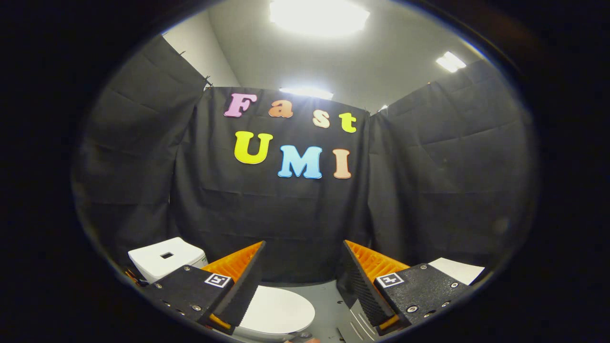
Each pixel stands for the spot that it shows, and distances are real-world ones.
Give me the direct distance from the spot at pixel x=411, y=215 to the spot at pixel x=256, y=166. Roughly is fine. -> That's roughly 4 feet.
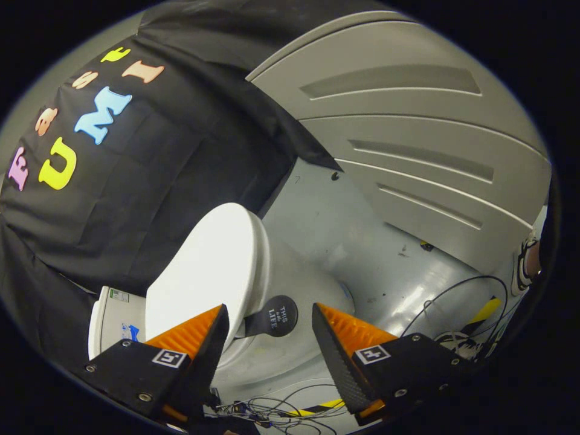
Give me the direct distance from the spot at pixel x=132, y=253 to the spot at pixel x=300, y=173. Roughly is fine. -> That's roughly 4 feet.
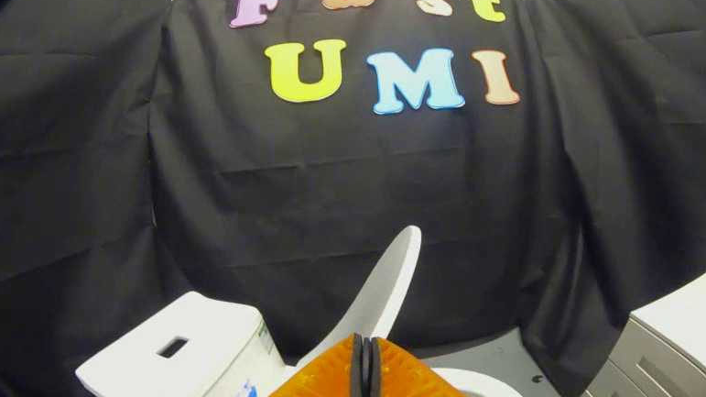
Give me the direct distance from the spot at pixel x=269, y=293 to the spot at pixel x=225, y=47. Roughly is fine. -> That's roughly 4 feet.
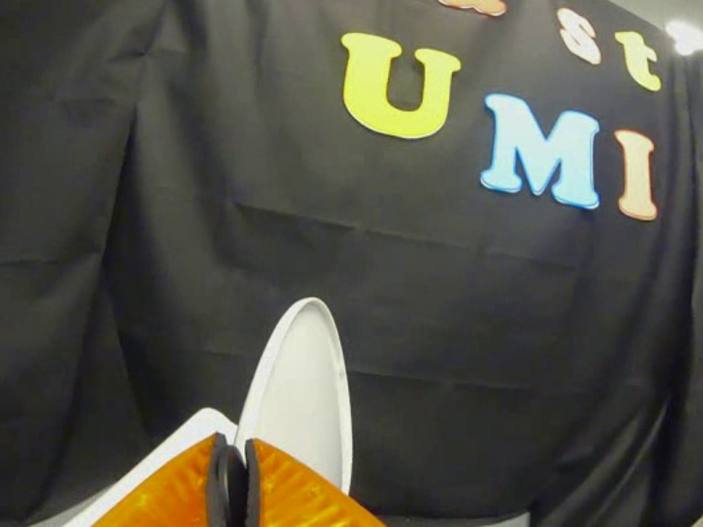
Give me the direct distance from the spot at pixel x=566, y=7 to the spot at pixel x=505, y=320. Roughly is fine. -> That's roughly 4 feet.
